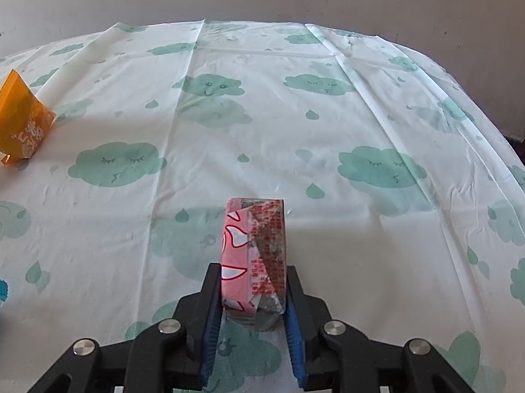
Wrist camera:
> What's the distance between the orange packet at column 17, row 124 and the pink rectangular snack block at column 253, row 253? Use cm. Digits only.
20
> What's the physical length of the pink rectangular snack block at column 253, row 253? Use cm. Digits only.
5
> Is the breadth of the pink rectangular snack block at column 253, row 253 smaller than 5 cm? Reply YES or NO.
YES.
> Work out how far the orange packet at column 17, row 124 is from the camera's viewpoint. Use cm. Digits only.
16
